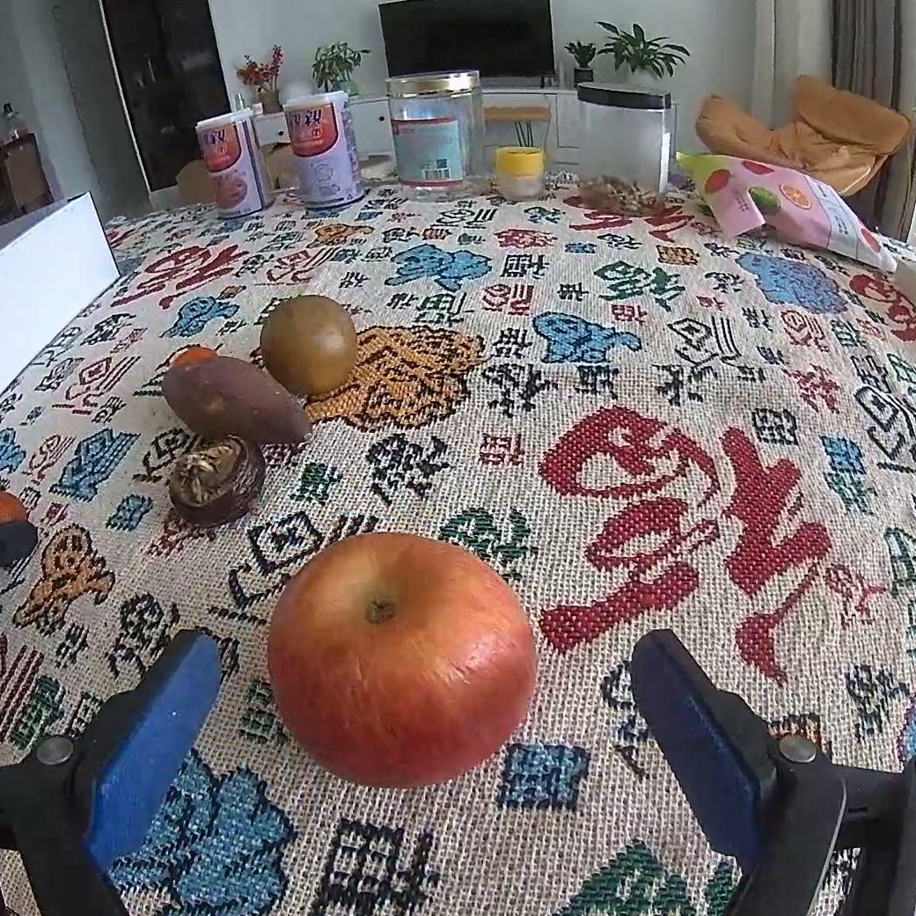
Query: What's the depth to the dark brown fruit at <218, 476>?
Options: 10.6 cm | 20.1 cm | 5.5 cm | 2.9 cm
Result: 20.1 cm
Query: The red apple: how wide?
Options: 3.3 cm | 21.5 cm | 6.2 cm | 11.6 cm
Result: 6.2 cm
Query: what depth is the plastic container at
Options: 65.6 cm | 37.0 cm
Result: 37.0 cm
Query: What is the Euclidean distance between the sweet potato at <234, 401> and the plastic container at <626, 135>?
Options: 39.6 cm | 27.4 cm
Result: 39.6 cm
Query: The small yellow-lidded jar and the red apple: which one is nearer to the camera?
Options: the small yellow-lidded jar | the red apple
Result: the red apple
